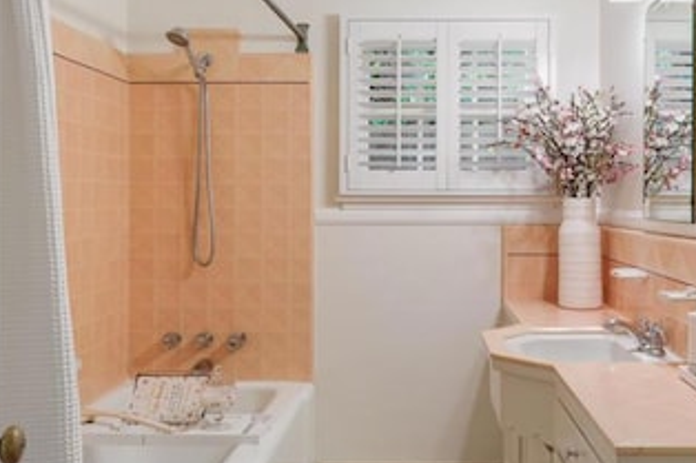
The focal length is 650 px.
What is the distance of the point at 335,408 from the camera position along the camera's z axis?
9.90ft

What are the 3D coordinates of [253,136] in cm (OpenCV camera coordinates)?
(-39, -43, 298)

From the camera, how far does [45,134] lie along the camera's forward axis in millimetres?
1330

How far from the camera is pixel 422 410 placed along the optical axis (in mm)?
2944

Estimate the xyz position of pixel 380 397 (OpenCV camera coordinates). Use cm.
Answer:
(17, 75, 298)

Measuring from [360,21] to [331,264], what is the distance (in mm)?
1102

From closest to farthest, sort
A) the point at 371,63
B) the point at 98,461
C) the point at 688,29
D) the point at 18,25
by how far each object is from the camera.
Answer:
1. the point at 18,25
2. the point at 688,29
3. the point at 98,461
4. the point at 371,63

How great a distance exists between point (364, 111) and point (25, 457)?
1944 mm

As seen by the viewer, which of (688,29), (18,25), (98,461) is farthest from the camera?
(98,461)

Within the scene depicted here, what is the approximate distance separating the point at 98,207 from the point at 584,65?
2.12m

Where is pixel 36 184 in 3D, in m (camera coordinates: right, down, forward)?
(-0.56, -0.09, 1.33)

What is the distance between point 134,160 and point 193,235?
0.43 metres

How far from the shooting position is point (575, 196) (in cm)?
252

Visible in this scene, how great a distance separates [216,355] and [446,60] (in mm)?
1657

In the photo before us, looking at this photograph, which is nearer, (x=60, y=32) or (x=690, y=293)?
(x=690, y=293)

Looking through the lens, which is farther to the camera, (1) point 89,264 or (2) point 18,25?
(1) point 89,264

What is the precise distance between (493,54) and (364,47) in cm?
58

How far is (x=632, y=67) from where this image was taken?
2249 millimetres

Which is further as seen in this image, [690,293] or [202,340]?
[202,340]

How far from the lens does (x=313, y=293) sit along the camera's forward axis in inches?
118

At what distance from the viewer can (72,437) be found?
136 cm

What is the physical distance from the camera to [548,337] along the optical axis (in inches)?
82.1

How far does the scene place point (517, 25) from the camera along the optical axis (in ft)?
9.05
